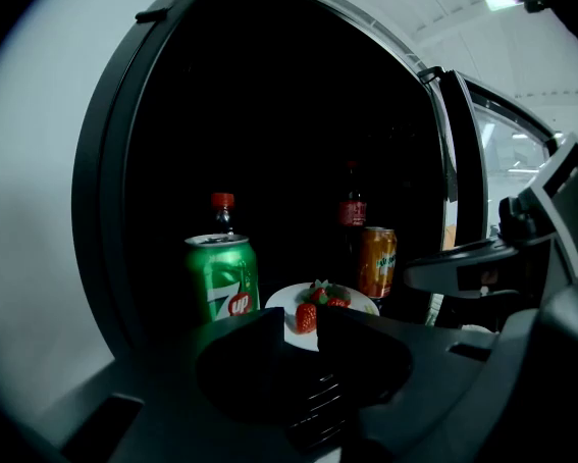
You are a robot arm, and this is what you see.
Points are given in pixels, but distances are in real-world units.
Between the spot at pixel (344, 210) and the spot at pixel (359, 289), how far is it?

around 13.6 centimetres

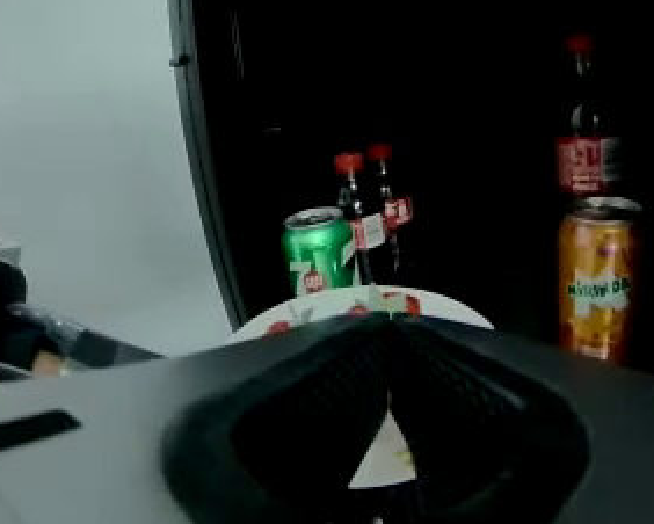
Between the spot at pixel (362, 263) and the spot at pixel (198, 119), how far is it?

around 20.1 centimetres

